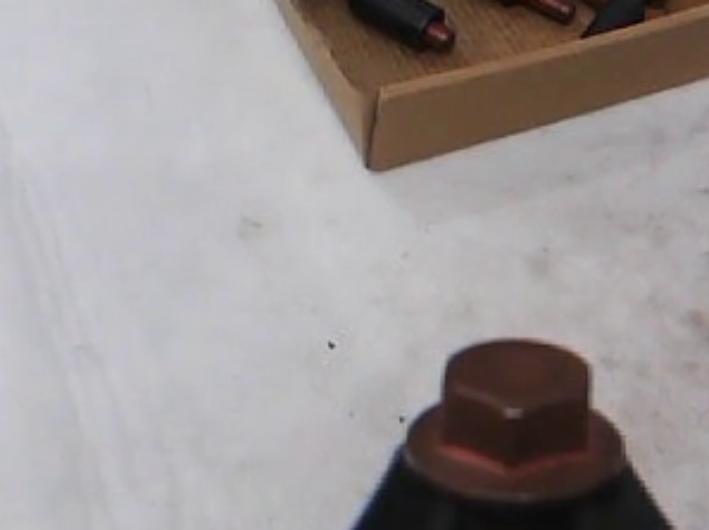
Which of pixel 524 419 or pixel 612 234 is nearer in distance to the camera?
pixel 524 419

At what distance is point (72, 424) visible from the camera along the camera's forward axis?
350 mm

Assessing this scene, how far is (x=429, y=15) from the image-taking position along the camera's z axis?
17.07 inches

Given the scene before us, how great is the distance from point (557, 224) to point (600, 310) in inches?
1.45

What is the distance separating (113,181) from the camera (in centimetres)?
40.3

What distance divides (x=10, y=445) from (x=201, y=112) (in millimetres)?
135

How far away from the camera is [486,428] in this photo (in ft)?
0.338

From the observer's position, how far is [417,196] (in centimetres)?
40.4

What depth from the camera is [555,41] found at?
0.450 metres

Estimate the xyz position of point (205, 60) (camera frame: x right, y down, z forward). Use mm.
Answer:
(-54, -75, 438)

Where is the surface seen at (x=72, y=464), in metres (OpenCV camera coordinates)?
(-0.077, 0.055, 0.343)

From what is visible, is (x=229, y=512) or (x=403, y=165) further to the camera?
(x=403, y=165)

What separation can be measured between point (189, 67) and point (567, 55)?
13.9 cm

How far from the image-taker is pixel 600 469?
105 mm

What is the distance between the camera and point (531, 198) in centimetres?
40.5

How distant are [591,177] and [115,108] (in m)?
0.169

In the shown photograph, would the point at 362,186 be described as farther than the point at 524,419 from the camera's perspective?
Yes
